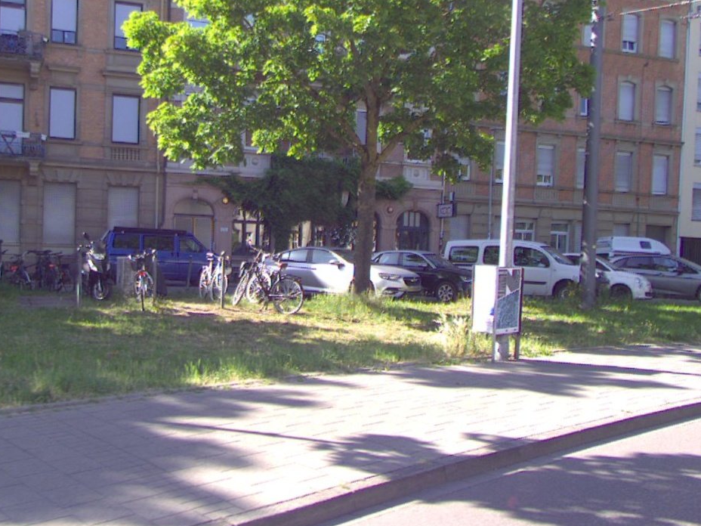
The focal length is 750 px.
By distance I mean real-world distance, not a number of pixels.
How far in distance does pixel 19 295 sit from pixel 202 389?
10574mm

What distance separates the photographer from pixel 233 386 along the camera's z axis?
7.44m

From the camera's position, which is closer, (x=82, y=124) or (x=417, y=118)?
(x=417, y=118)

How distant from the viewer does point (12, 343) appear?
894 centimetres

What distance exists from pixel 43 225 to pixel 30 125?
371 centimetres

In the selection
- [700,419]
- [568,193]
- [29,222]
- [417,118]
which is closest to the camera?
[700,419]

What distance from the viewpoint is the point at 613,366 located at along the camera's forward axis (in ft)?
34.5

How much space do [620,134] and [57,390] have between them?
3735 cm

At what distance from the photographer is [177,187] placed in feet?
97.9

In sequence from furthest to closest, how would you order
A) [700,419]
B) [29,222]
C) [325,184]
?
[325,184] > [29,222] > [700,419]

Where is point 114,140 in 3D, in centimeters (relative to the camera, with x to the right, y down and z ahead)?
(-938, -473, 2882)

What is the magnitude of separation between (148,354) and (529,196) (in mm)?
30927

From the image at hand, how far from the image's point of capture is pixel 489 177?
36.5 metres

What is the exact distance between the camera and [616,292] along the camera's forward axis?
838 inches

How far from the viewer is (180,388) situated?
7097 millimetres

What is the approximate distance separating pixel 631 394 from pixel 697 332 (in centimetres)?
745

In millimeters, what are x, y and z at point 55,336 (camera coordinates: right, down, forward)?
(-3972, 957, 9629)

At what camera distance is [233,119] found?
13.5 m

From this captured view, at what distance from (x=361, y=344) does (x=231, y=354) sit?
2658 mm

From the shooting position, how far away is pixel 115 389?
6901 mm

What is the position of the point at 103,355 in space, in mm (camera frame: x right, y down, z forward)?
(-2926, 1056, 8547)

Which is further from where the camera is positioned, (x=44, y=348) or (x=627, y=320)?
(x=627, y=320)
